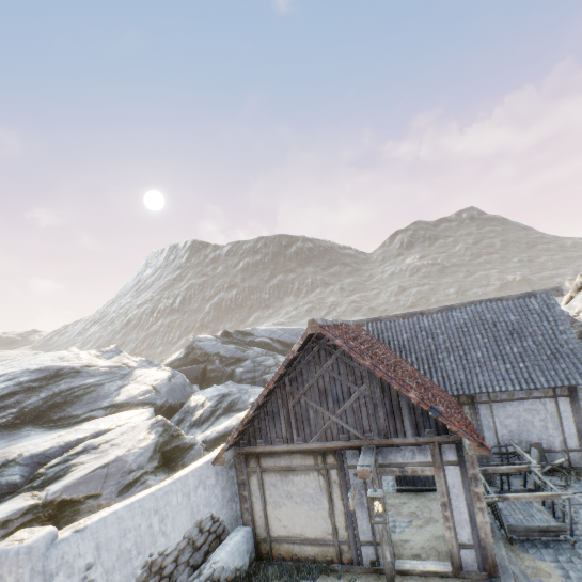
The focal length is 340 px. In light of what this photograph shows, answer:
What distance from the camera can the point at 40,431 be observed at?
49.8 ft

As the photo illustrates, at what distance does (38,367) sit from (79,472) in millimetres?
11942

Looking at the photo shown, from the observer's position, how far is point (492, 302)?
13.5 m

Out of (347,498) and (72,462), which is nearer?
(347,498)

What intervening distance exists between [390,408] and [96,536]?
20.4 feet

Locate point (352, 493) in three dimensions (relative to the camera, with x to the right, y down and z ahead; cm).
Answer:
(139, 460, 742)

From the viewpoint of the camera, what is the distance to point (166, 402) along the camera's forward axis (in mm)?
18374

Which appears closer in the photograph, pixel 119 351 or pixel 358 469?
pixel 358 469

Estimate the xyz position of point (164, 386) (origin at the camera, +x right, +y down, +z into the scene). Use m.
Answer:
(-7.33, 5.63, 19.52)

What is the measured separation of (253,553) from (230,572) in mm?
952

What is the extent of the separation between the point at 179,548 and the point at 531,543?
825cm

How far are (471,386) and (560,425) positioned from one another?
3158 mm

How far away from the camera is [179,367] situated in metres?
28.5

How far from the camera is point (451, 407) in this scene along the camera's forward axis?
858 cm

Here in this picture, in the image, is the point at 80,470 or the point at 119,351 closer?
the point at 80,470

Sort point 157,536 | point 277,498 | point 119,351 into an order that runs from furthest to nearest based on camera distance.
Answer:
1. point 119,351
2. point 277,498
3. point 157,536

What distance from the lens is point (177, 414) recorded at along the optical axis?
19084 millimetres

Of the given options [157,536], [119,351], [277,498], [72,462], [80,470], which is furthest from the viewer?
[119,351]

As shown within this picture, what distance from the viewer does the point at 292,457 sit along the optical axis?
27.8 ft

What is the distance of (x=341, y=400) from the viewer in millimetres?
8007

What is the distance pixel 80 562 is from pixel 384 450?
6276mm

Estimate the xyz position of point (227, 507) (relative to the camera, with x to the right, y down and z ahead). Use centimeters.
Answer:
(-166, 576, 867)

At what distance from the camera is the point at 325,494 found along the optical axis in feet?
26.7
